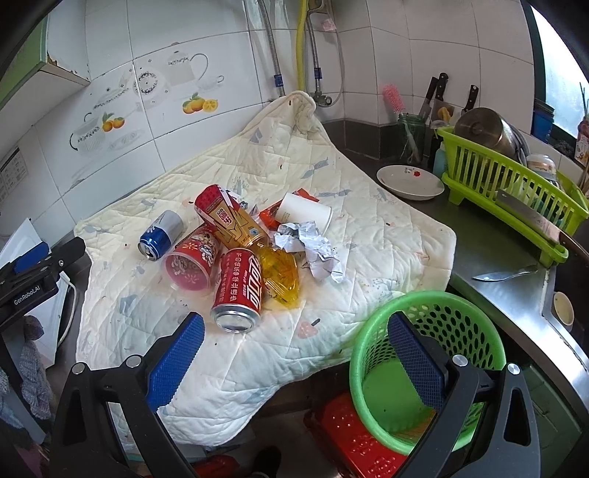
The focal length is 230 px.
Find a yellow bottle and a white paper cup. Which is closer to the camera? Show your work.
Yellow bottle: pixel (281, 279), depth ≈ 32.1 cm
White paper cup: pixel (305, 211), depth ≈ 36.2 cm
Depths: 32.1 < 36.2
Answer: yellow bottle
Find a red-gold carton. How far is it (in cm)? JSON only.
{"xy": [228, 217], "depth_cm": 35.3}
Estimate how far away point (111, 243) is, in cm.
48.5
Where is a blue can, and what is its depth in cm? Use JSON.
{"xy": [161, 235], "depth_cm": 41.8}
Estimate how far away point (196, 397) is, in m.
0.226
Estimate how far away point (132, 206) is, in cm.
48.0
